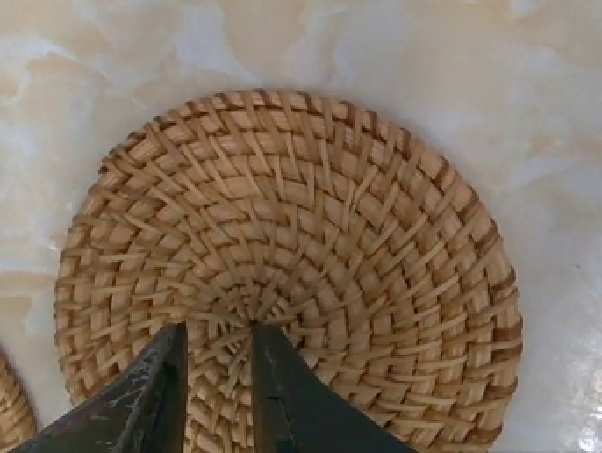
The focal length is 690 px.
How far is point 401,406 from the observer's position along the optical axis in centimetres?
15.2

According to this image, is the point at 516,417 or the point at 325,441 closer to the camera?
the point at 325,441

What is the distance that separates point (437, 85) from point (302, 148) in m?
0.031

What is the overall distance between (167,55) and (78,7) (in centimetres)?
2.6

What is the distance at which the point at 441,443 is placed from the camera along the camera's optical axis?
15.2 centimetres

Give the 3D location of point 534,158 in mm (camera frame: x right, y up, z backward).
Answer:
(47, 14, -145)

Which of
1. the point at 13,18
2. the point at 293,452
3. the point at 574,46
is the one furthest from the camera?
the point at 13,18

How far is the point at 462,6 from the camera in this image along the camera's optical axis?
14.5 cm

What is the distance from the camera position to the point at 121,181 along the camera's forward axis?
0.524 feet

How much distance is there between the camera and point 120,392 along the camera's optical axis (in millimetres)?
96

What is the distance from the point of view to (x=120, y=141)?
0.528ft

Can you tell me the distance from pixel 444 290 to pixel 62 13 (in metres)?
0.109

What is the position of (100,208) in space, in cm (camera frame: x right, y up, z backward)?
(-4.8, 0.4, -16.1)

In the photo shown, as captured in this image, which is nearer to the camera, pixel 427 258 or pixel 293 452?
pixel 293 452

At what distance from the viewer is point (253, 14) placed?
0.152 meters

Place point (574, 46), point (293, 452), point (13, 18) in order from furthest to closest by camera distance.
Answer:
point (13, 18), point (574, 46), point (293, 452)

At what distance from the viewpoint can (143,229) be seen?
0.159 meters

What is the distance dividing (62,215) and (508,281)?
4.11 inches

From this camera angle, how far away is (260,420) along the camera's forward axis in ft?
0.399

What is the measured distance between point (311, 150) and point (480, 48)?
0.040m

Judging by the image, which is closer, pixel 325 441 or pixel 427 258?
pixel 325 441

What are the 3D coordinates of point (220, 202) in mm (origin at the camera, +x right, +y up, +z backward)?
(-18, 5, -154)

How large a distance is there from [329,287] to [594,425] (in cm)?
6.2
